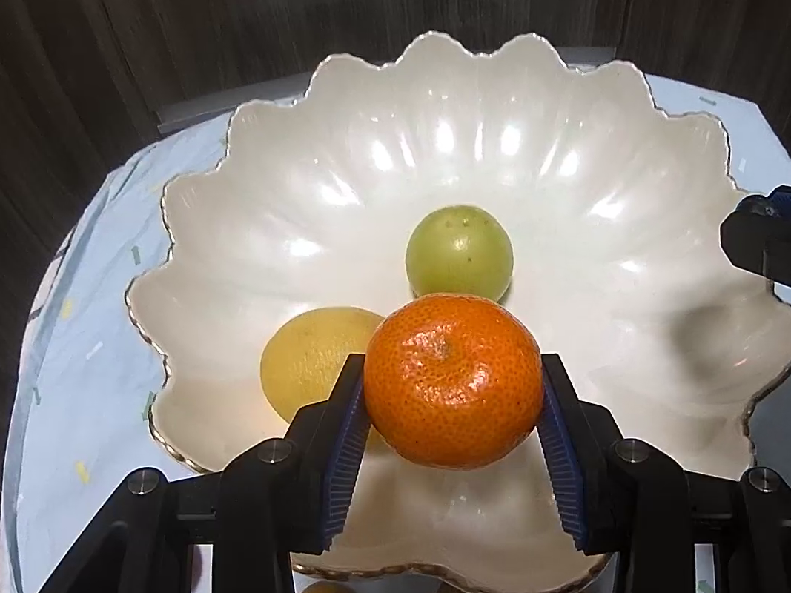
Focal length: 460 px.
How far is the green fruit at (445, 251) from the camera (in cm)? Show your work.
Physical span ≈ 4.6 cm
Endpoints: (406, 249), (513, 255)
Span in the image = √((513 - 406)² + (255 - 249)²) = 107 px
Depth = focal length · physical span / span in the image = 460 · 4.6 / 107 = 19.8 cm
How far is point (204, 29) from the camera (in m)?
0.398
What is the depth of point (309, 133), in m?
0.246
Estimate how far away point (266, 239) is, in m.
0.226
